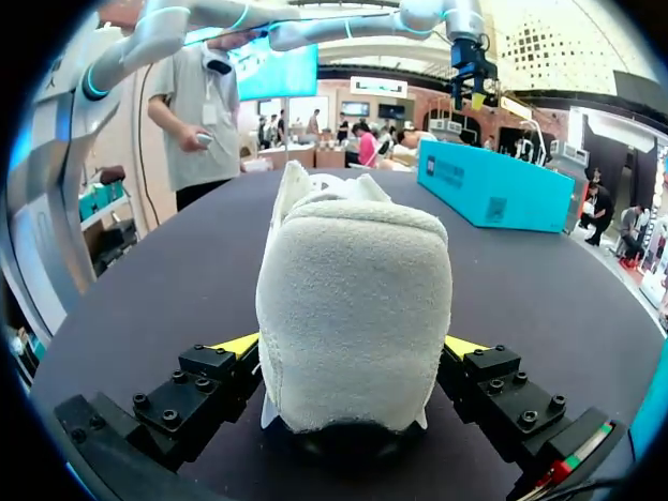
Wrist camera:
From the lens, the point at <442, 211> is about 41.5 cm away.
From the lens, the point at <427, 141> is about 54.5 cm away.
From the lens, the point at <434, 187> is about 52.3 cm away.
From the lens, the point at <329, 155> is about 283.5 cm away.
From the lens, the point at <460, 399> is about 6.2 cm away.
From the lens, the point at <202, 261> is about 25.9 cm away.
